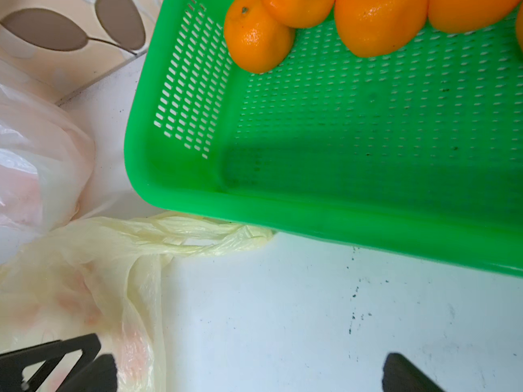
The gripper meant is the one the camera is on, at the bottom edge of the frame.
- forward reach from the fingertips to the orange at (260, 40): 24.5cm
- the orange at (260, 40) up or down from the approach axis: up
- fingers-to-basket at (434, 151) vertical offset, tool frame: 3.6cm up
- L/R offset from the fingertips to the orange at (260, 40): 1.0cm right
